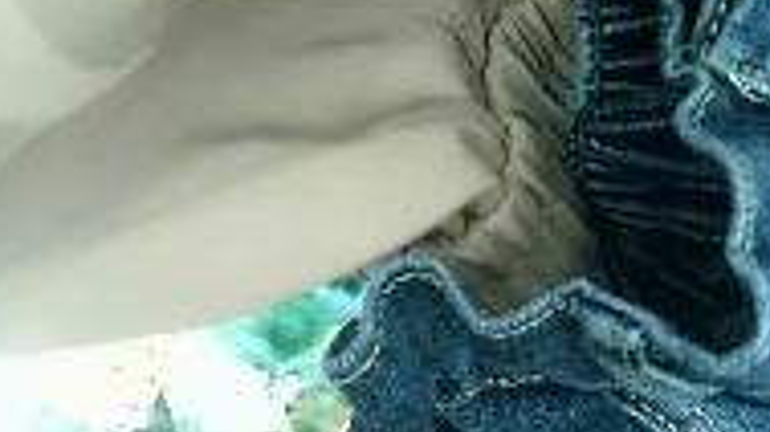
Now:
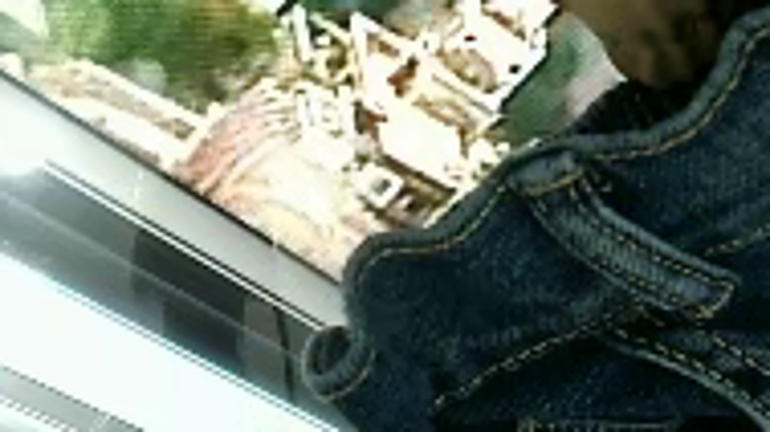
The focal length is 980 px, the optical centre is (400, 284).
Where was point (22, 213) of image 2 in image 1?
out of view
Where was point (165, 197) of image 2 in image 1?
out of view
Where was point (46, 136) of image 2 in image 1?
out of view
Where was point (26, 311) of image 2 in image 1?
out of view
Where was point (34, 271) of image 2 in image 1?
out of view
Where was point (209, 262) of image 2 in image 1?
out of view
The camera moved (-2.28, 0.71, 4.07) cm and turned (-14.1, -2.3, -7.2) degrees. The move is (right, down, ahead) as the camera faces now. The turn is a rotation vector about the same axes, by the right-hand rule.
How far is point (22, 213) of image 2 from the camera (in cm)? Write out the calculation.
Match in image 1: out of view, so can't triangulate
Estimated depth: about 21.6 cm
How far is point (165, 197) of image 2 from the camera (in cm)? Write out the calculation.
Match in image 1: out of view, so can't triangulate
Estimated depth: about 22.3 cm
